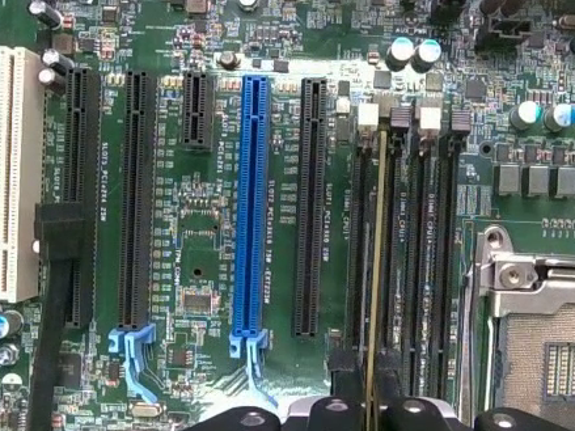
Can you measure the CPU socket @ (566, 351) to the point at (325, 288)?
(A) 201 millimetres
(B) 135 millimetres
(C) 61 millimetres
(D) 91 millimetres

D

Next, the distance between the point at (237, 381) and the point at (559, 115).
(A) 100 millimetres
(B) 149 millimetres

B

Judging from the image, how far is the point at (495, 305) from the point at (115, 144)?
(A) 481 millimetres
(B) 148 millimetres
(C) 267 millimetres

B

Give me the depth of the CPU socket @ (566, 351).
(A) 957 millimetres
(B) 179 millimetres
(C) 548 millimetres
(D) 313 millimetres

B

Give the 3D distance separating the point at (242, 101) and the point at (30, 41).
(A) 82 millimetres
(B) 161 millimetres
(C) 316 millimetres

A

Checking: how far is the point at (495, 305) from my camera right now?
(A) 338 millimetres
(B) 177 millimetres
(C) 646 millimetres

B

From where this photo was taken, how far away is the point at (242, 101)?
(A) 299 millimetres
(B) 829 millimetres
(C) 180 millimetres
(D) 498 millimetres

C

